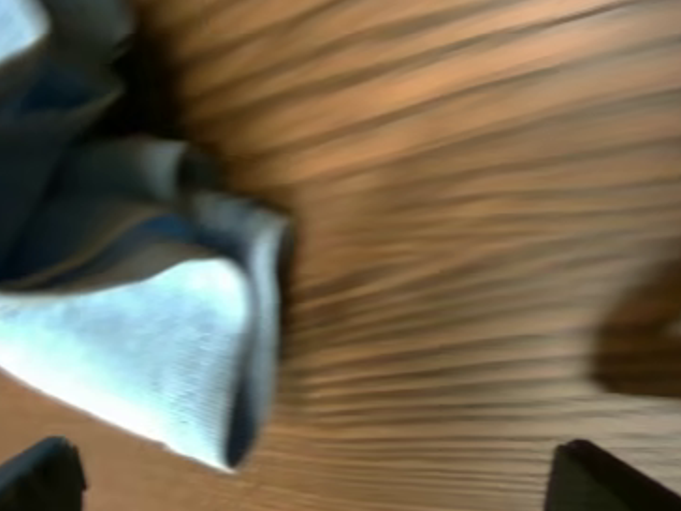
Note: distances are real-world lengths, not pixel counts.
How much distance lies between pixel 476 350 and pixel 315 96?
0.057 meters

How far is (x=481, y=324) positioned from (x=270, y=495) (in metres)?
0.092

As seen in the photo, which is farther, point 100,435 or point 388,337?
point 100,435

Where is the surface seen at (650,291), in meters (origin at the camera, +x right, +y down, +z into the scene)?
(0.048, 0.006, 0.097)

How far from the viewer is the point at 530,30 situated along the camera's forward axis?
9.0cm

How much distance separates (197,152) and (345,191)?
0.121 feet

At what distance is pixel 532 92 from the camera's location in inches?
3.68

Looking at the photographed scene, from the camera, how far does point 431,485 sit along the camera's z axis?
13.8 cm

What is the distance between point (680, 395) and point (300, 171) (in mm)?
78

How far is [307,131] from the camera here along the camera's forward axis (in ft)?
0.382

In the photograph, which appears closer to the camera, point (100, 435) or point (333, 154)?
point (333, 154)

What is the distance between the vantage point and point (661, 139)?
0.087 meters

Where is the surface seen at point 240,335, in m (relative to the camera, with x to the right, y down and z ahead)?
(-0.021, 0.017, 0.125)

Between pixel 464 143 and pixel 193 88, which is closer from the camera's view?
pixel 464 143

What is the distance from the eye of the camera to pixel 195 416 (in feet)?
0.411

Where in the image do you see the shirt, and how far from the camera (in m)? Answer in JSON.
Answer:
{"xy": [4, 195], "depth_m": 0.126}

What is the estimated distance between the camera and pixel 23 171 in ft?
0.417

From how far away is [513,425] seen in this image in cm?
12.0
